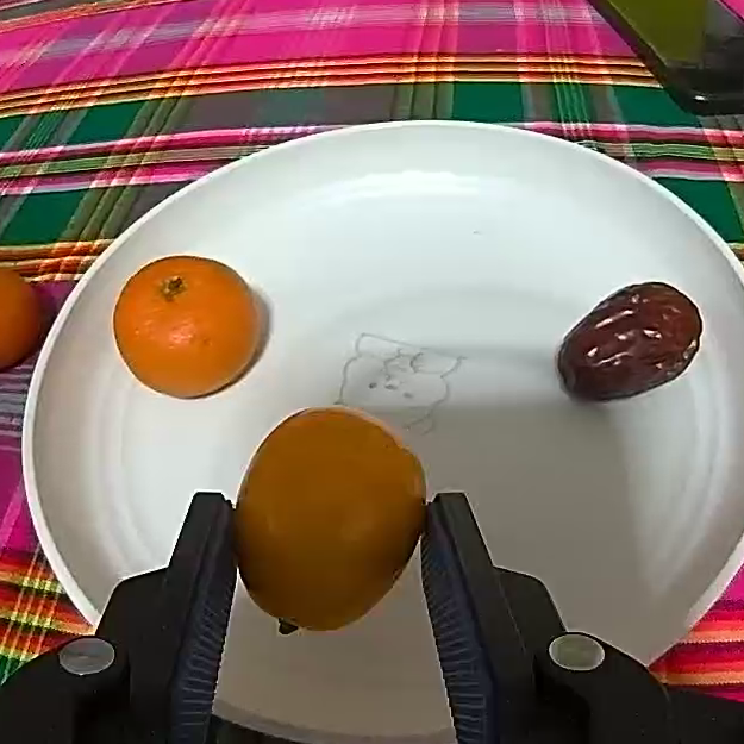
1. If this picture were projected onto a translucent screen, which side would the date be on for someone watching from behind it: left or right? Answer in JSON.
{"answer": "left"}
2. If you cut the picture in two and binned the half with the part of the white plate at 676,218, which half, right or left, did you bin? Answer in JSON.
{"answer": "right"}
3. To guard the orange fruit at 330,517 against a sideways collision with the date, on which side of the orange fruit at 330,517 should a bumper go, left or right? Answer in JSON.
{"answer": "right"}
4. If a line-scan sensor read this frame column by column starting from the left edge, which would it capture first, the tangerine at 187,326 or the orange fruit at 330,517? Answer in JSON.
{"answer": "the tangerine"}
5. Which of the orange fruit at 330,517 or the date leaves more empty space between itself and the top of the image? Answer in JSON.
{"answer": "the orange fruit"}
